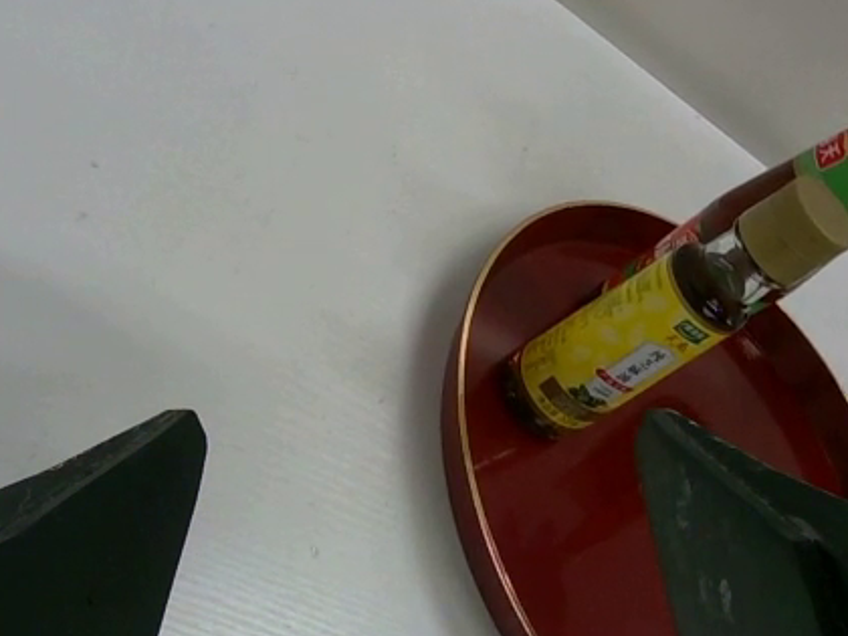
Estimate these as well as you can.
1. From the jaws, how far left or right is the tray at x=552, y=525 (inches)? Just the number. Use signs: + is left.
-2.0
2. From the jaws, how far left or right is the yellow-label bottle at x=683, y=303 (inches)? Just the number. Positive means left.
-3.5
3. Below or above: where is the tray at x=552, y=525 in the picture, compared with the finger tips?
below
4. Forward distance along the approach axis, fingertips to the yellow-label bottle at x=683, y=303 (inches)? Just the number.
4.0
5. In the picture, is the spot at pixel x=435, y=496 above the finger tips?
no
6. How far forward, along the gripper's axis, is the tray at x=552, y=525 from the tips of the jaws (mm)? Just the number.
67
